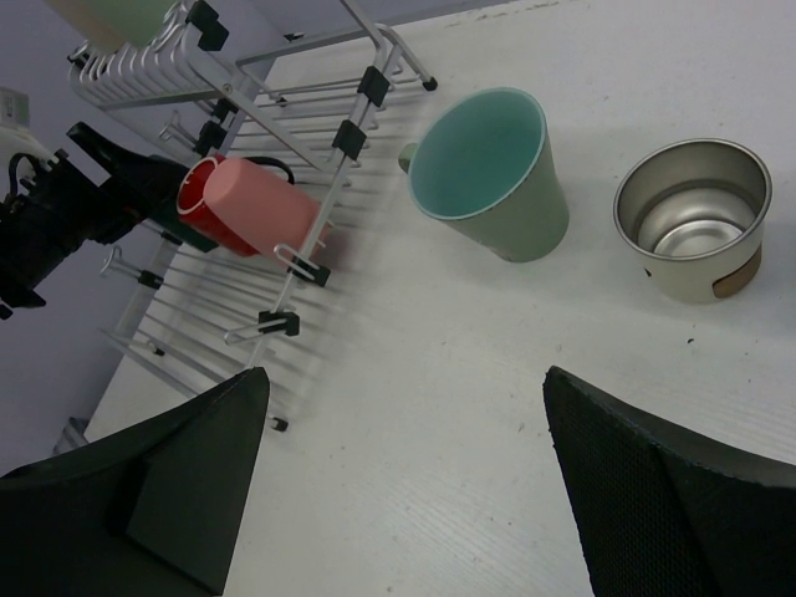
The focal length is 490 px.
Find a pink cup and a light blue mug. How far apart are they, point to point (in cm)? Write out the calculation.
Pink cup: pixel (269, 212), depth ≈ 45.3 cm
Light blue mug: pixel (481, 171), depth ≈ 40.5 cm
Offset across the image ≈ 19.1 cm
Depth offset = 45.3 - 40.5 = 4.8 cm
Straight-line distance = √(offset across the image² + depth offset²) = √(19.1² + 4.8²) = 19.7 cm
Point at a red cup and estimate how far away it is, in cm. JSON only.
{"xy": [194, 212], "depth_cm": 49.6}
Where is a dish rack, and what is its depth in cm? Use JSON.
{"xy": [314, 124], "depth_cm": 67.8}
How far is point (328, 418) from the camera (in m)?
0.468
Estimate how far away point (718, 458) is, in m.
0.075
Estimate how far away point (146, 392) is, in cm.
67.4
